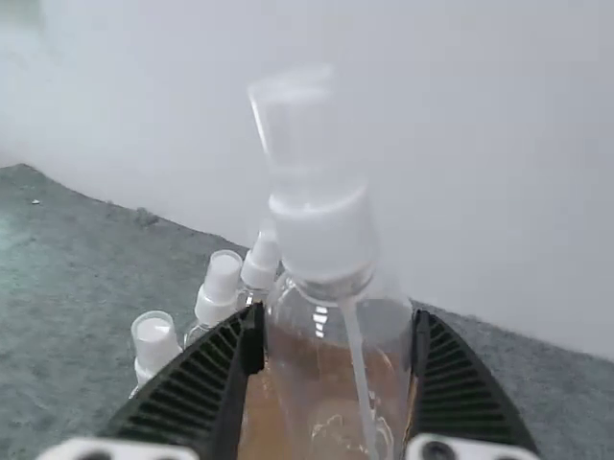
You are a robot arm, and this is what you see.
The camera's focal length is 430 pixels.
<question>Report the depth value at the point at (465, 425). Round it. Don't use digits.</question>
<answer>eight centimetres</answer>
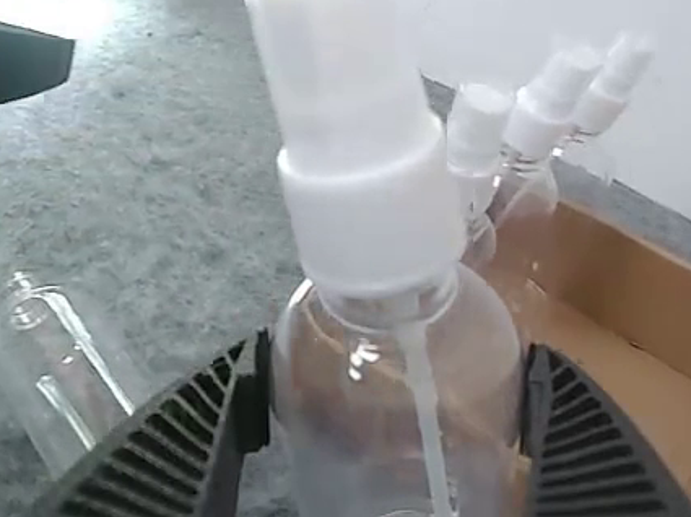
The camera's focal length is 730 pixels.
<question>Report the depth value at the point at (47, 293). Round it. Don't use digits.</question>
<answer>thirty centimetres</answer>
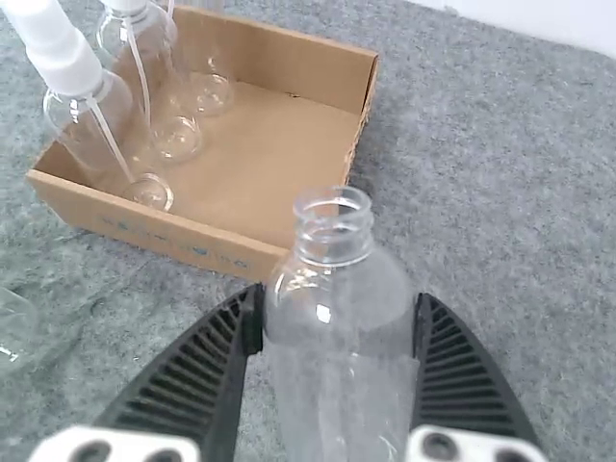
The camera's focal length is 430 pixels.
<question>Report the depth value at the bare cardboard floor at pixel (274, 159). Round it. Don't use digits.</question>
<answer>thirty-three centimetres</answer>
